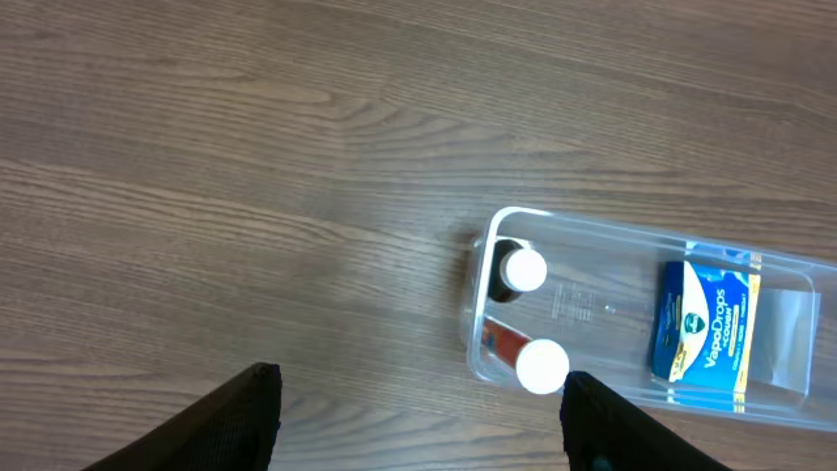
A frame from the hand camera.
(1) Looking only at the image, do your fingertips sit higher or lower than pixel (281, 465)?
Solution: The fingertips are higher in the image.
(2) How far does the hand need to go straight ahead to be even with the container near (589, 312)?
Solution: 274 millimeters.
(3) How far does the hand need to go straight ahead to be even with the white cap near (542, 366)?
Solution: 133 millimeters.
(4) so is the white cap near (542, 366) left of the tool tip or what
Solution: No
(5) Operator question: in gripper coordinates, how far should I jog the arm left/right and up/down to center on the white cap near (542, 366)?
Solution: It's 77 millimeters right and 119 millimeters down.
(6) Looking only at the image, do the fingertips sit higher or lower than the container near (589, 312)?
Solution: The fingertips are lower in the image.
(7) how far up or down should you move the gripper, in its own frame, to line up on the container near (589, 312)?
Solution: The gripper should go 179 millimeters down.
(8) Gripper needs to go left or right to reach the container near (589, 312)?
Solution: The answer is right.
